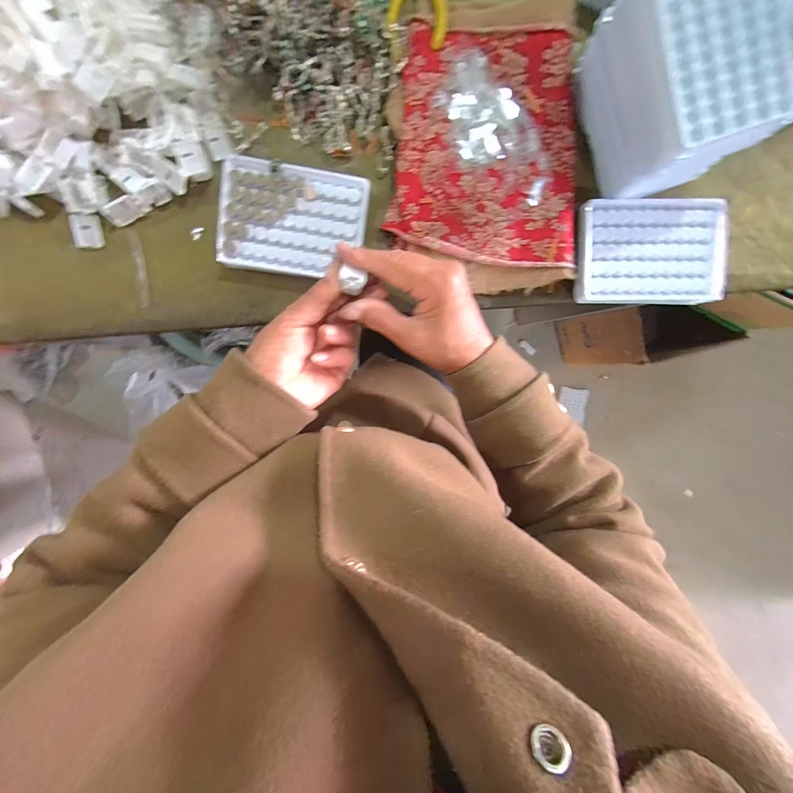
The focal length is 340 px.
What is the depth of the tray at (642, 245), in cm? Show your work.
Edge pixels: (577, 251), (727, 251)
True span ~ 14.2 cm
Span in the image = 727 - 577 = 150 px
Distance from the camera = focal length * true span / span in the image = 340 * 14.2 / 150 = 32.2 cm
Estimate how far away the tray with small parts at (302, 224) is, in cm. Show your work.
Edge pixels: (218, 208), (365, 230)
True span ~ 13.9 cm
Span in the image = sqrt((365 - 218)**2 + (230 - 208)**2) = 149 px
Distance from the camera = focal length * true span / span in the image = 340 * 13.9 / 149 = 31.7 cm
